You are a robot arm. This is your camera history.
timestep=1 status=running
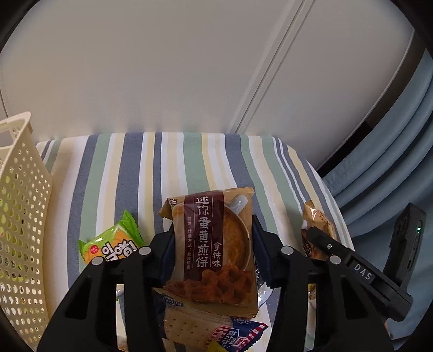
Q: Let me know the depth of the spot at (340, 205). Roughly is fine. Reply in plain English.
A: Its depth is about 39 centimetres.
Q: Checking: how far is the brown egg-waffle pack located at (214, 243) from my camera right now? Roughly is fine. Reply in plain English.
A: 10 centimetres, roughly.
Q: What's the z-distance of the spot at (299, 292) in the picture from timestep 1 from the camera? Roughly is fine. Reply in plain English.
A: Close to 5 centimetres.
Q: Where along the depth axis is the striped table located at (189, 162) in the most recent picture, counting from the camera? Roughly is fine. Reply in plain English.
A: Somewhere near 25 centimetres.
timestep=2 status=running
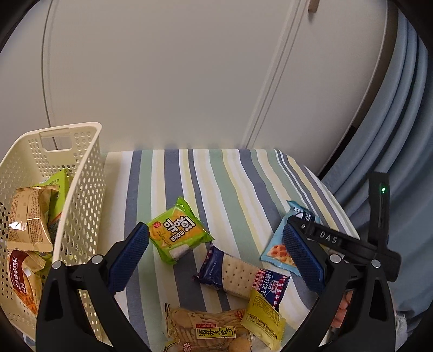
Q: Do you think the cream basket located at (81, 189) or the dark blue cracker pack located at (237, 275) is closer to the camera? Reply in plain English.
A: The cream basket is closer to the camera.
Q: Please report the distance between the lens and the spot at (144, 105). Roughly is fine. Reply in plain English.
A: Close to 25 centimetres.
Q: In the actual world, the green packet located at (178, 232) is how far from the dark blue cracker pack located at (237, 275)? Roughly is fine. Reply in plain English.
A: Approximately 9 centimetres.
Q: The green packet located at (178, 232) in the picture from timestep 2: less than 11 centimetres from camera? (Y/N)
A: N
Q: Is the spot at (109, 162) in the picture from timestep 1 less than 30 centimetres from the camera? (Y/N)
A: Y
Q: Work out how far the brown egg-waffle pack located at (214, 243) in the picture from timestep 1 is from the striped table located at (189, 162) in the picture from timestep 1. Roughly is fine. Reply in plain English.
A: ~17 centimetres
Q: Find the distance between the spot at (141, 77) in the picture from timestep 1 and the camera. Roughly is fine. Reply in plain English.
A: 17 centimetres.
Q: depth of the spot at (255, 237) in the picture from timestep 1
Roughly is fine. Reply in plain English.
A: The depth is 10 centimetres.
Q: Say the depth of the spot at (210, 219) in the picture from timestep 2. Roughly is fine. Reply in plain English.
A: I'd say 25 centimetres.
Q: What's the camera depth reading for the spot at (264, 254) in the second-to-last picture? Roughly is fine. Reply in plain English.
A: The spot at (264, 254) in the second-to-last picture sits about 8 centimetres away.
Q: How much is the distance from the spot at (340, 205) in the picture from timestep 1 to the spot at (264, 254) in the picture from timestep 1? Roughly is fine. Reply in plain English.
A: It comes to 46 centimetres.
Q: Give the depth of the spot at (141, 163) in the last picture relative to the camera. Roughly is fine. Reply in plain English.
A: Around 29 centimetres.
